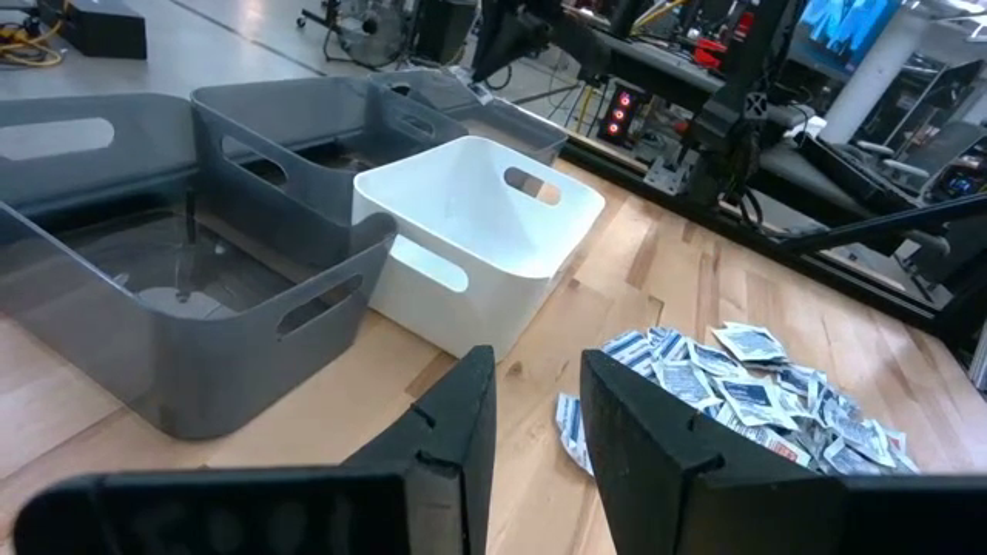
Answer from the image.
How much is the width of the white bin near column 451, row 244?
Best guess: 5.5 inches.

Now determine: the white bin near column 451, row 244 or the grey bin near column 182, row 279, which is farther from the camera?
The grey bin, it's more distant.

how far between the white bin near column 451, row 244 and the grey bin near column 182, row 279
Looks like 7.6 inches.

